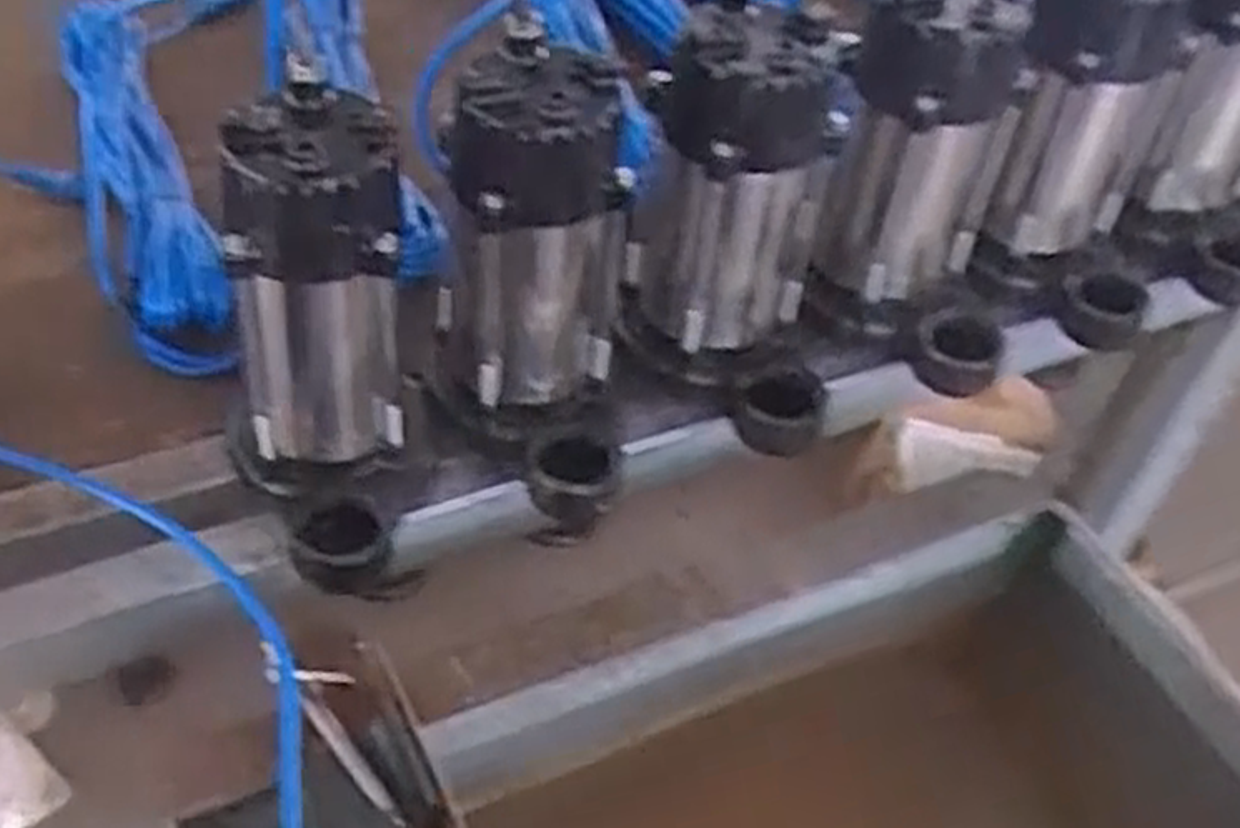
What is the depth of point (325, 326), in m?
0.65
